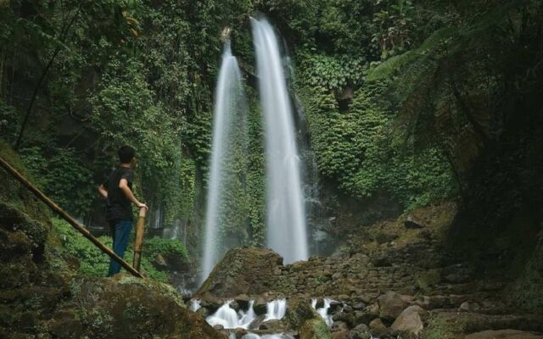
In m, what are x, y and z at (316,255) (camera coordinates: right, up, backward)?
(1.68, -3.18, -15.72)

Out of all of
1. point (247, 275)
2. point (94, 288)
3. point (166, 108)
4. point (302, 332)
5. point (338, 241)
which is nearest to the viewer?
point (94, 288)

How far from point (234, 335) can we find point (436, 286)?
3.78 m

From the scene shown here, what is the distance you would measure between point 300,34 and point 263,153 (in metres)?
6.88

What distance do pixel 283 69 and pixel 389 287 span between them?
1322 centimetres

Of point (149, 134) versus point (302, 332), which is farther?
point (149, 134)

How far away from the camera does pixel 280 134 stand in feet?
58.9

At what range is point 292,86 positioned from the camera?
19406 mm

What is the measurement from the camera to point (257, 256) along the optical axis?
35.0 feet

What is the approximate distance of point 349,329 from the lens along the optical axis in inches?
268

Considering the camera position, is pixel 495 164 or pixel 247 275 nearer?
pixel 495 164

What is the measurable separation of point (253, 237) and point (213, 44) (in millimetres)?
7483

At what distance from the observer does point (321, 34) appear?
68.1 ft

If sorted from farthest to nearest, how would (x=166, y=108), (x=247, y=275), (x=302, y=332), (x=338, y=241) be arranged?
(x=338, y=241), (x=166, y=108), (x=247, y=275), (x=302, y=332)

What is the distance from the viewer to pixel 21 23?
4.64 m

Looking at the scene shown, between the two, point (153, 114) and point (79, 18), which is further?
point (153, 114)

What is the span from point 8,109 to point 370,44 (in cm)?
1504

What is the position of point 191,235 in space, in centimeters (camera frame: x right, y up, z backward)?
(-257, -211, -1362)

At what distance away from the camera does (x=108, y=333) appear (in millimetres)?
3178

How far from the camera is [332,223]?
656 inches

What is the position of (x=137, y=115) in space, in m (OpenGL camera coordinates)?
(-3.48, 1.39, -11.00)

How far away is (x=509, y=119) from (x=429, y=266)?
134 inches

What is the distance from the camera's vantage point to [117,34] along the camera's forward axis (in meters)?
5.19
